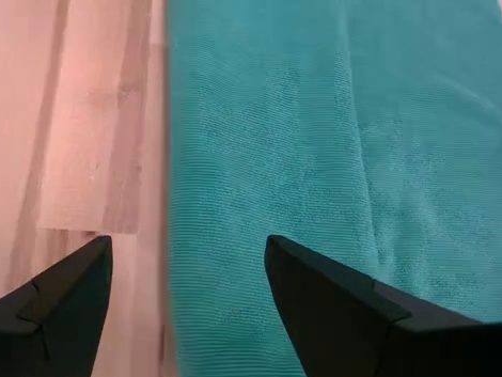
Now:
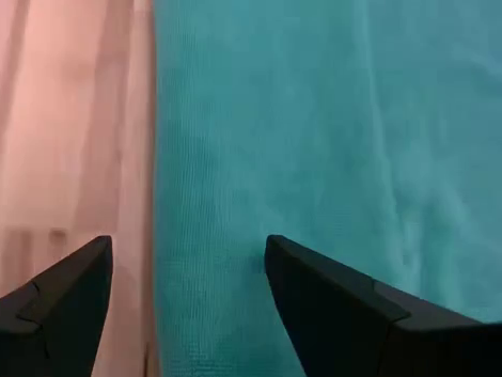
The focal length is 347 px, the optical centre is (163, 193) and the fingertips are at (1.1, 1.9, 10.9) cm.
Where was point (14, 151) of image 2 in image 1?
[52, 166]
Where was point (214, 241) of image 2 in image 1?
[219, 241]
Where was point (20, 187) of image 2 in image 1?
[59, 196]
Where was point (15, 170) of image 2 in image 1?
[54, 182]
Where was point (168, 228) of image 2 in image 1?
[180, 229]
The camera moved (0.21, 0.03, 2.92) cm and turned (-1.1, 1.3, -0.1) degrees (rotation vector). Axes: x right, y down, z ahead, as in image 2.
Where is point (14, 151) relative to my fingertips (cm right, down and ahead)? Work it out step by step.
Same point in image 1: (52, 166)
Lens distortion: small
Corrected for the turn = (52, 166) rotated by (1.1, -1.3, 0.1) degrees = (43, 159)
Disparity in x = 43 − 14 = 29 px
Pixels from centre = 43 − 163 = -120 px
Depth = (focal length × move right − pixels from centre × move ahead) / disparity = (347 × 0.21 − (-120) × 2.92) / 29 = (72.87 − (-350.4)) / 29 = 423.27 / 29 = 14.6 cm
Right of the camera = (x − centre x) × depth / focal length = (14 − 163) × 14.6 / 347 = -6.3 cm
Down from the camera = (y − centre y) × depth / focal length = (151 − 193) × 14.6 / 347 = -1.8 cm
Offset = (right, down, depth) − fingertips = (-6.3, -1.8, 14.6) − (1.1, 1.9, 10.9) = (-7.4, -3.7, 3.7) cm
Between the fingers? no
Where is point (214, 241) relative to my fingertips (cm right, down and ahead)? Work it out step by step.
Same point in image 1: (219, 241)
Lens distortion: small
Corrected for the turn = (219, 241) rotated by (1.1, -1.3, 0.1) degrees = (211, 234)
Disparity in y = 234 − 241 = -7 px, too small to triangulate
Depth ≈ 13.3 cm
Right of the camera = (x − centre x) × depth / focal length = (214 − 163) × 13.3 / 347 = 2.0 cm
Down from the camera = (y − centre y) × depth / focal length = (241 − 193) × 13.3 / 347 = 1.8 cm
Offset = (right, down, depth) − fingertips = (2.0, 1.8, 13.3) − (1.1, 1.9, 10.9) = (0.9, -0.1, 2.4) cm
Between the fingers? no
